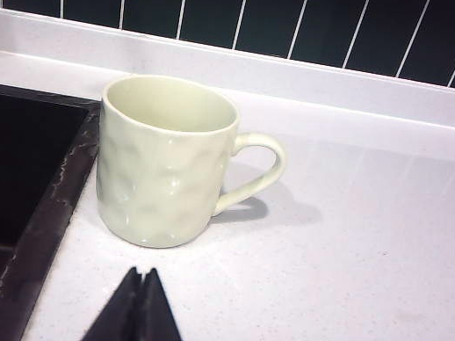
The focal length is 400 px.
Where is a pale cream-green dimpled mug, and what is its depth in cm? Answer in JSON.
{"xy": [166, 161], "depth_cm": 23.1}
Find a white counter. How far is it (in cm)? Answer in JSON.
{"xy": [337, 244], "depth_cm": 30.5}
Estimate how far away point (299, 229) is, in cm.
31.3
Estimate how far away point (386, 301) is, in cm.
26.3
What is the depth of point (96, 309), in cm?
22.3
